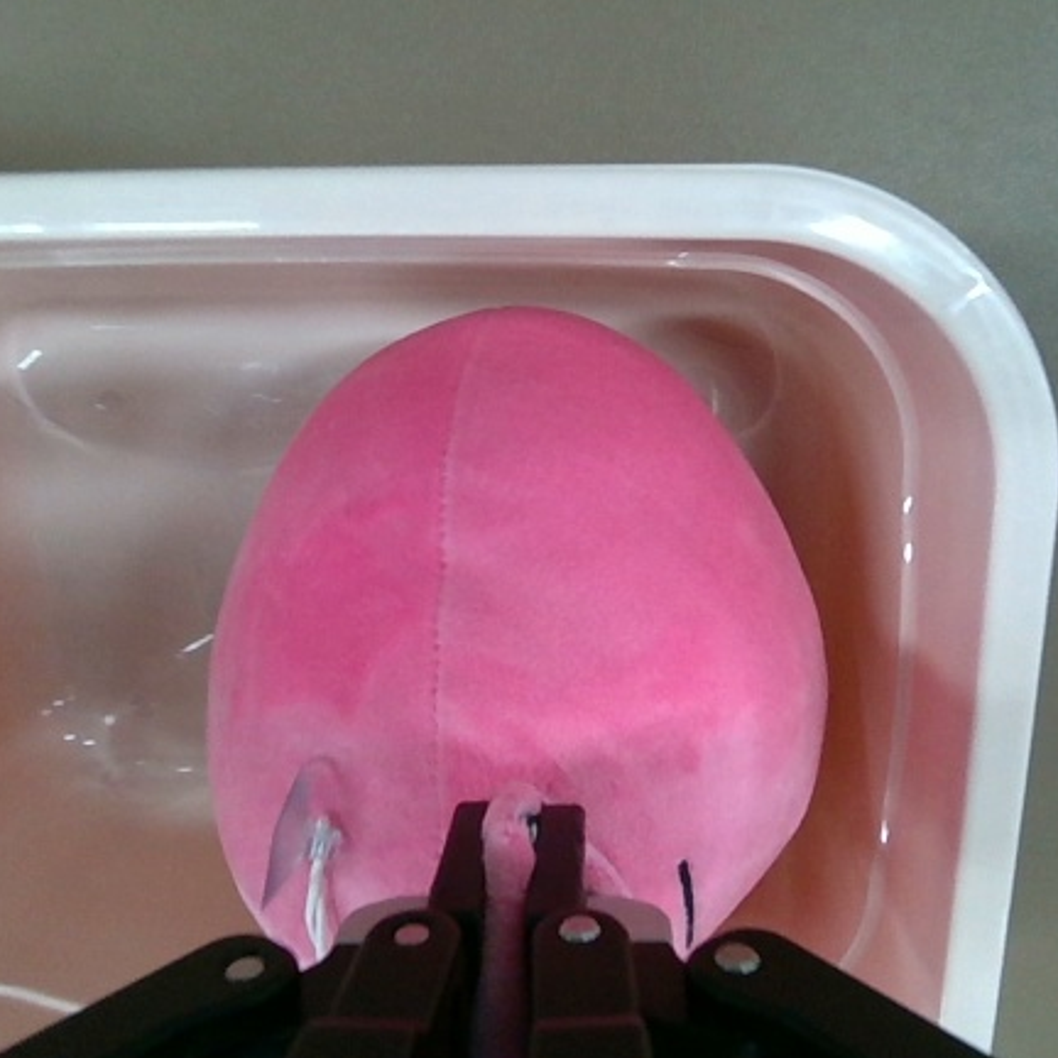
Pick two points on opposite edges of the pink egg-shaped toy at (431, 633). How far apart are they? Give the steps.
Real span ≈ 12.5 cm
Endpoints: (217, 642), (816, 619)
Span in the image = √((816 - 217)² + (642 - 619)²) = 599 px
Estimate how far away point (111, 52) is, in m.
0.30
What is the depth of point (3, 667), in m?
0.33
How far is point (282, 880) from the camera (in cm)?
17.4
